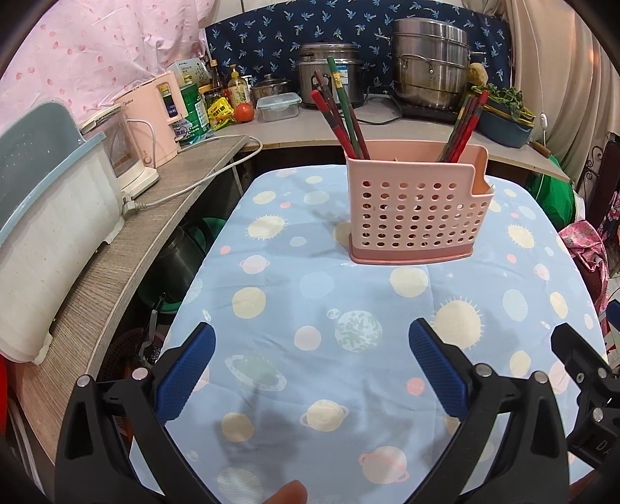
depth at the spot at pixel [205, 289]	31.2 cm
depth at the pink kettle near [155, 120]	45.4 cm
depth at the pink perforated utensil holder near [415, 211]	24.2 cm
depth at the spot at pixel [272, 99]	70.8 cm
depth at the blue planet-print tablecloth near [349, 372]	21.7 cm
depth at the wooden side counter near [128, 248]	29.7 cm
